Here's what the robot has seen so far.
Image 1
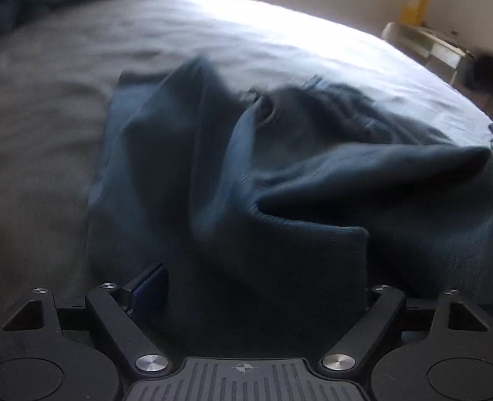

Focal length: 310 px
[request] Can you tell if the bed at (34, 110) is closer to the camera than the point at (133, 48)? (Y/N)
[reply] Y
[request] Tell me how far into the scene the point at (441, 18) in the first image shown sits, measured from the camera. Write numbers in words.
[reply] one hundred seventy-nine centimetres
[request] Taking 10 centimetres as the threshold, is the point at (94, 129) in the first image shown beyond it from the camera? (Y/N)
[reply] Y
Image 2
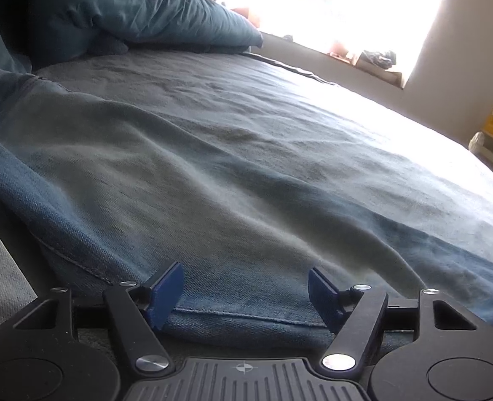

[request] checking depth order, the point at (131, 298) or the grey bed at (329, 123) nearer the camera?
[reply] the point at (131, 298)
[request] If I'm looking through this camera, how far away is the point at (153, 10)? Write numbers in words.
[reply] fifty-six centimetres
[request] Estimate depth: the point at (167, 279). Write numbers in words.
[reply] twelve centimetres
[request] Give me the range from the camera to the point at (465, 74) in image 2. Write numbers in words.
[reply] one hundred sixty-one centimetres
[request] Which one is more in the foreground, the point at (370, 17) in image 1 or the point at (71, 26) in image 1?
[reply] the point at (71, 26) in image 1
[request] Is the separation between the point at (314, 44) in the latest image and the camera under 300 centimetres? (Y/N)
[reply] Y
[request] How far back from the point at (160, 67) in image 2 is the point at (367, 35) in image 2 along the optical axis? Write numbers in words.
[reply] one hundred thirty-four centimetres
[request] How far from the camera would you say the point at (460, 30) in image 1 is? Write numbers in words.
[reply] one hundred seventy centimetres
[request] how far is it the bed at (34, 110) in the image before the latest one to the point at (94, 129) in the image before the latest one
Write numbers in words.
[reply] eight centimetres
